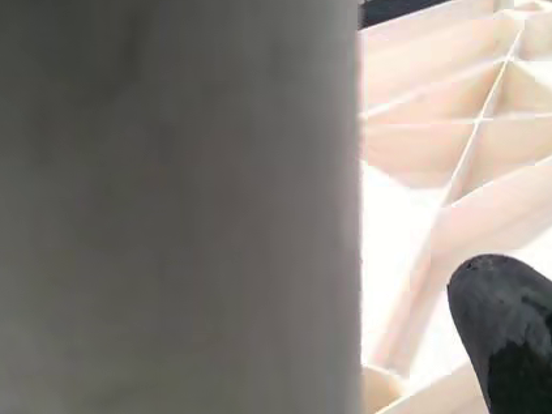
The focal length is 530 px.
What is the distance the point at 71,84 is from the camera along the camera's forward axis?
4.4 cm

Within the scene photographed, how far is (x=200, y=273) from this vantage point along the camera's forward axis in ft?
0.17

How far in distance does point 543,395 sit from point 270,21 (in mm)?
58

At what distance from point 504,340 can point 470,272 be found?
0.02m

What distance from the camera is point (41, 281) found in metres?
0.05

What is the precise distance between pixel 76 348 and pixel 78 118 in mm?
24

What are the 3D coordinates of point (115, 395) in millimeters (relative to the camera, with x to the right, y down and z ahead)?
(-17, 20, 56)

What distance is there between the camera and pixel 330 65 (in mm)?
53

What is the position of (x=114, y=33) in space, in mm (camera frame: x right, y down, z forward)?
(-13, -14, 44)

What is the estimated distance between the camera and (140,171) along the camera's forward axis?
0.158 feet

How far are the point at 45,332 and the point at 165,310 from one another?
0.48 inches

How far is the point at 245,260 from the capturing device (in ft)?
0.17

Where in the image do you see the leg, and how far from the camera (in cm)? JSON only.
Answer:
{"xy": [88, 201], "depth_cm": 4.8}

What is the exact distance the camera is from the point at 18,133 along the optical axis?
0.145 feet

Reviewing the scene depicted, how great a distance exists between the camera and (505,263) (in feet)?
0.29
